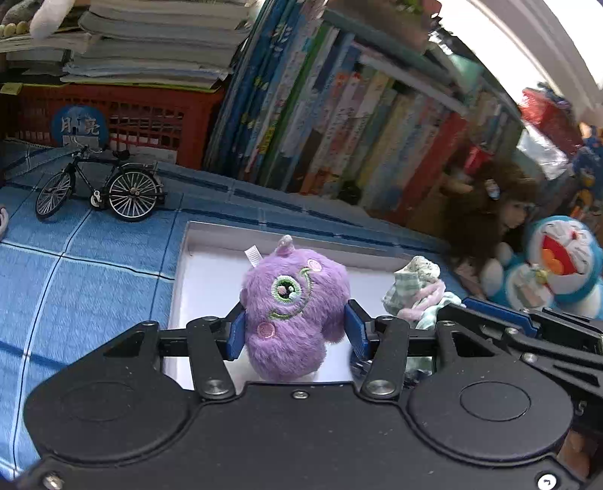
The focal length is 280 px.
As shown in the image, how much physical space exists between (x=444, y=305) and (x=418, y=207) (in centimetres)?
36.2

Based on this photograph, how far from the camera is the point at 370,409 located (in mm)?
53

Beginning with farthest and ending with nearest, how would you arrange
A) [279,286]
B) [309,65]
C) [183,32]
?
[309,65], [183,32], [279,286]

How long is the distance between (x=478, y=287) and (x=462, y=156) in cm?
23.2

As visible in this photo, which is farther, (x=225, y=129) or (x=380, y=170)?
(x=380, y=170)

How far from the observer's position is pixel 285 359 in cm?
11.9

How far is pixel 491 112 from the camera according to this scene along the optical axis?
41.1cm

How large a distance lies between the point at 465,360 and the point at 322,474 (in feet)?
0.176

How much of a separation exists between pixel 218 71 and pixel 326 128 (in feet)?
0.602

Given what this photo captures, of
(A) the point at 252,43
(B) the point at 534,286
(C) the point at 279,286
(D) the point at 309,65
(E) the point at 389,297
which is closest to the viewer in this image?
(C) the point at 279,286

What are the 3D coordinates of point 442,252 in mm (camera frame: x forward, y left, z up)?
(468, -261, -27)

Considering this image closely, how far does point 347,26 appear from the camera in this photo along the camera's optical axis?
0.916ft

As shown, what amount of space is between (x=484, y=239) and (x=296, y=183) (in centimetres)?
33.6

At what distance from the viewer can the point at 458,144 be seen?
1.400ft

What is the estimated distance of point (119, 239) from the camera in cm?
25.2

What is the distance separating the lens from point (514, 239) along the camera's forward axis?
1.366ft

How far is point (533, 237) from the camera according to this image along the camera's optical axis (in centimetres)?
37.6

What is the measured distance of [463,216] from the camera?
1.365 feet

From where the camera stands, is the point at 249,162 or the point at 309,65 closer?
the point at 309,65

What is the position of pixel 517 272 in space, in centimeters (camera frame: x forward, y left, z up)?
(38.0, -38.0, -6.1)

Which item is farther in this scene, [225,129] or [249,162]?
[249,162]

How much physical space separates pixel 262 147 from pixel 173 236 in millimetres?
174

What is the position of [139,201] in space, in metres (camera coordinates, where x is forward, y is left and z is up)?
(0.293, 0.189, 0.042)
